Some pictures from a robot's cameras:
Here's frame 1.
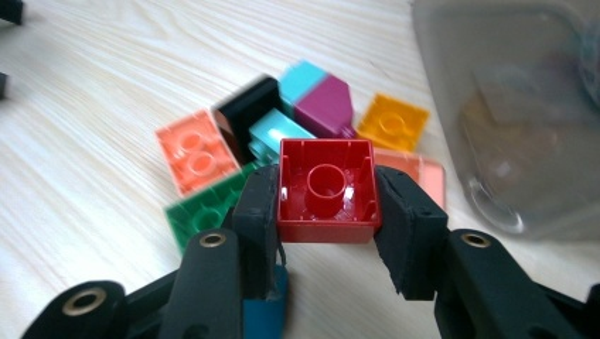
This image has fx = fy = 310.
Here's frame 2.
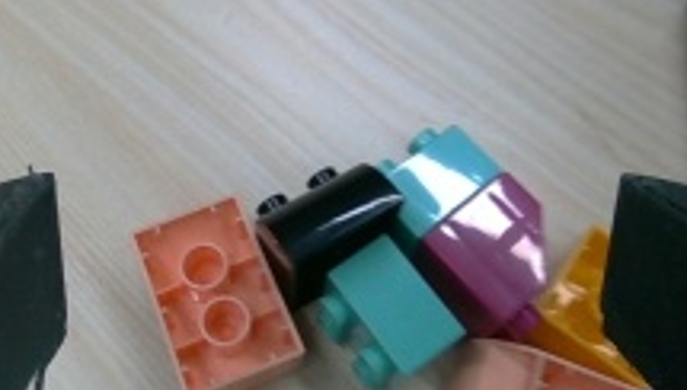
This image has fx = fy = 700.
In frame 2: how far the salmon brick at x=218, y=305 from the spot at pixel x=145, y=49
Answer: The distance is about 10.4 centimeters.
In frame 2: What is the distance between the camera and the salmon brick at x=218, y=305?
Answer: 18.1 centimeters.
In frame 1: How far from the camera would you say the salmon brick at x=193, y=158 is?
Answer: The depth is 16.0 centimeters.
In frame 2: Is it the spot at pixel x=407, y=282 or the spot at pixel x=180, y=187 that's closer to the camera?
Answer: The spot at pixel x=407, y=282.
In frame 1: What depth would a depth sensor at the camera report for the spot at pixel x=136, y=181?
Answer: Close to 18.1 centimeters.
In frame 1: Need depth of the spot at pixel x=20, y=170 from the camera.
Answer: Looks like 18.9 centimeters.
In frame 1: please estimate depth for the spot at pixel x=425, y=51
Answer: Roughly 22.2 centimeters.
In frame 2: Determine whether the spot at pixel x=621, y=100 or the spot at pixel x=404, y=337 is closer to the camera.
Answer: The spot at pixel x=404, y=337 is nearer.
